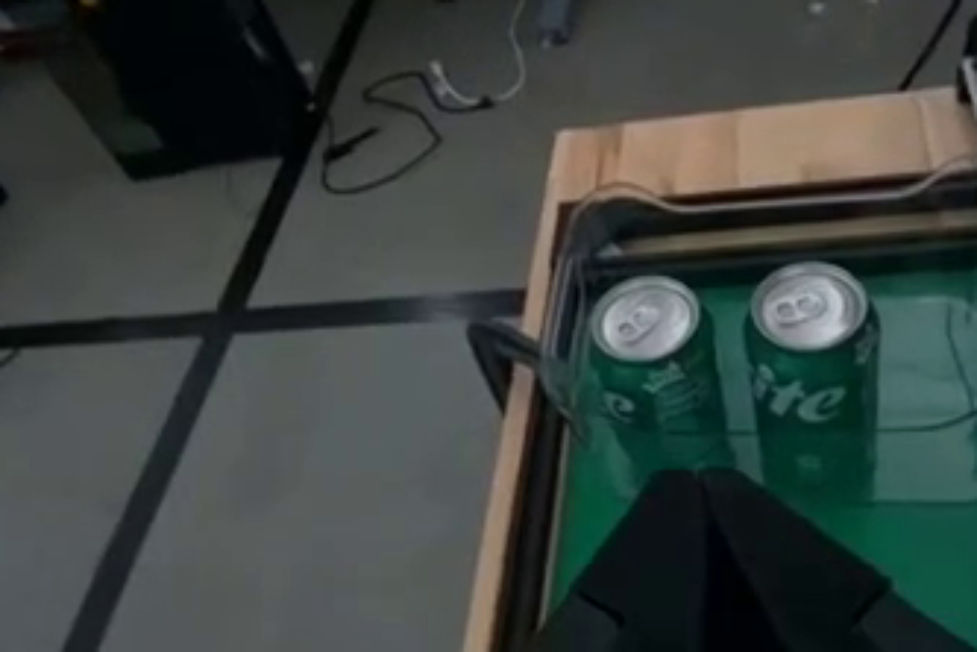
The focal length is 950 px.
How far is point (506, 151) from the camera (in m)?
2.189
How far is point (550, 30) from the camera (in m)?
2.400
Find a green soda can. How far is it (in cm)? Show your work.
Location: (811, 336)
Endpoints: (752, 381), (878, 381)
Size in pixels = 878 - 752 = 126 px
Actual size ≈ 6.1 cm
Depth = focal length × actual size / size in pixels = 950 × 6.1 / 126 = 46.0 cm
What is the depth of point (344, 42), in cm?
265.3
